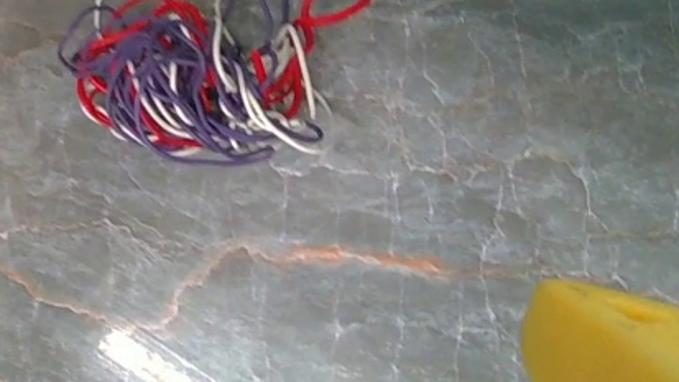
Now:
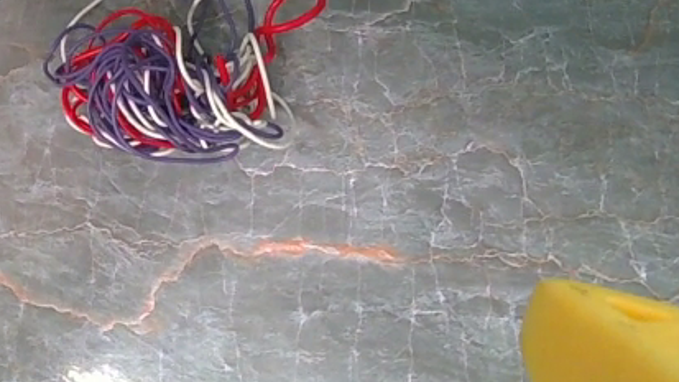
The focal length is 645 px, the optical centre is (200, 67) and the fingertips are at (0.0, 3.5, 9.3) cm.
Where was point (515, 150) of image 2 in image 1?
[579, 159]
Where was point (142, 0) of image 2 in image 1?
out of view
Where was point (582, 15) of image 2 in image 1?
[662, 10]
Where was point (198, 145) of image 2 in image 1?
[227, 145]
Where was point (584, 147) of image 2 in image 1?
[658, 158]
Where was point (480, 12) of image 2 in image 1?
[545, 3]
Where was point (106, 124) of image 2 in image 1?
[125, 117]
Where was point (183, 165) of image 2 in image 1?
[210, 166]
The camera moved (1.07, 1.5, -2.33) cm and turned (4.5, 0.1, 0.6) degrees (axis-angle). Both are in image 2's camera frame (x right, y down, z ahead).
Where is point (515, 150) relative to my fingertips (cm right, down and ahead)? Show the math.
Match in image 1: (579, 159)
Lens distortion: small
Without the rotation = (579, 159) rotated by (-4.5, -0.1, -0.6) degrees = (584, 207)
Shift in x = 584 - 515 = 69 px
Pixels from centre = 584 - 200 = 384 px
Depth = (focal length * move right - pixels from centre * move ahead) / shift = (645 * 1.07 - 384 * (-2.33)) / 69 = (690.15 - (-894.72)) / 69 = 1584.87 / 69 = 23.0 cm
Right of the camera = (x - centre x) * depth / focal length = (515 - 200) * 23.0 / 645 = 11.2 cm
Down from the camera = (y - centre y) * depth / focal length = (150 - 67) * 23.0 / 645 = 3.0 cm
From the fingertips = (right, down, depth) - fingertips = (11.2, 3.0, 23.0) - (0.0, 3.5, 9.3) = (11.2, -0.5, 13.7) cm
Between the fingers? no
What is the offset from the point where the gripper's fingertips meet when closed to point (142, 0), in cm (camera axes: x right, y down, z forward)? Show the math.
Match in image 1: out of view, so can't triangulate
Depth ~ 29.1 cm
Right of the camera = (x - centre x) * depth / focal length = (142 - 200) * 29.1 / 645 = -2.6 cm
Down from the camera = (y - centre y) * depth / focal length = (0 - 67) * 29.1 / 645 = -3.0 cm
From the fingertips = (right, down, depth) - fingertips = (-2.6, -3.0, 29.1) - (0.0, 3.5, 9.3) = (-2.6, -6.5, 19.8) cm
Between the fingers? no
